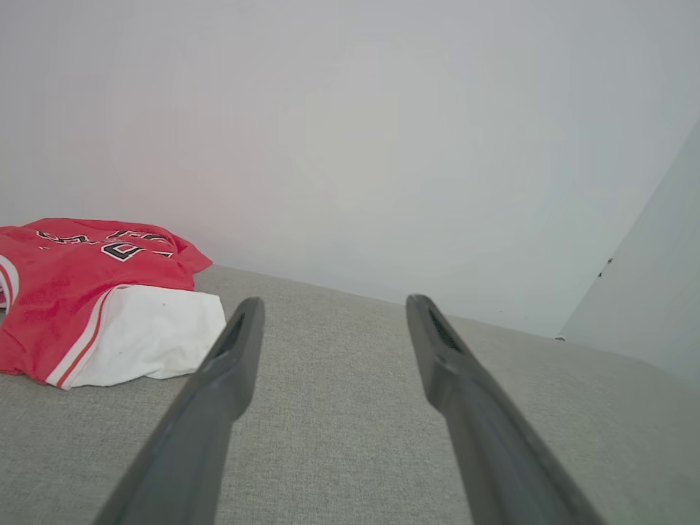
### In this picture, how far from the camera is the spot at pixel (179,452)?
That's 6.3 cm.

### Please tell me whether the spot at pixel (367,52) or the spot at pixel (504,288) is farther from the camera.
The spot at pixel (504,288).

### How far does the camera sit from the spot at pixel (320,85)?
Depth: 52.7 cm.

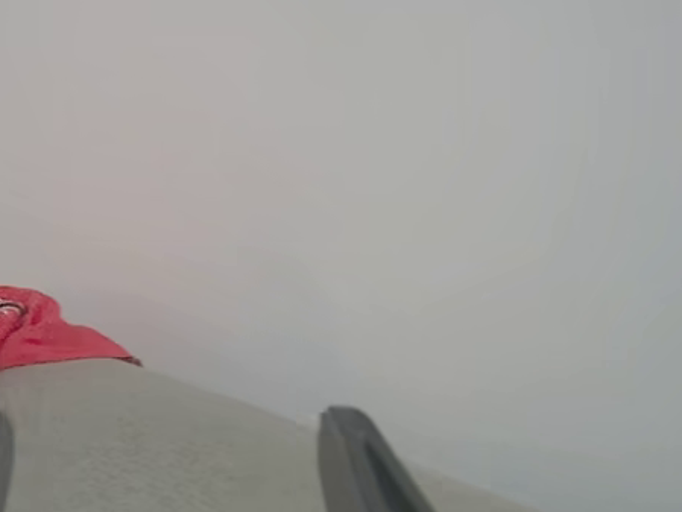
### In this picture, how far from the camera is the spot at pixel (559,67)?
That's 51.0 cm.

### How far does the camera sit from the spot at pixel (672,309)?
Depth: 53.0 cm.

